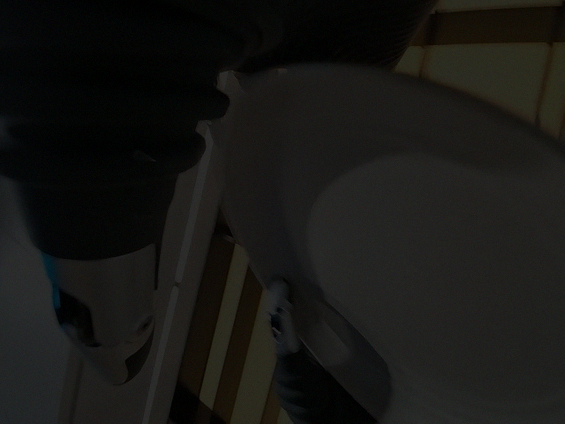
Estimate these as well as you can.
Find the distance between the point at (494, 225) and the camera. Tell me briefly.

0.136 m.

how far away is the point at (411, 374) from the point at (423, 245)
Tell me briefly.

Looks like 0.094 m.

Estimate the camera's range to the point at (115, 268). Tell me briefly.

0.088 m from the camera.

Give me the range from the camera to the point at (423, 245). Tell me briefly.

I'd say 0.163 m.

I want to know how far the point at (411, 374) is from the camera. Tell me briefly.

The depth is 0.190 m.

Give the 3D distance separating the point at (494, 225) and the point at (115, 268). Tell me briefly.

I'd say 0.165 m.

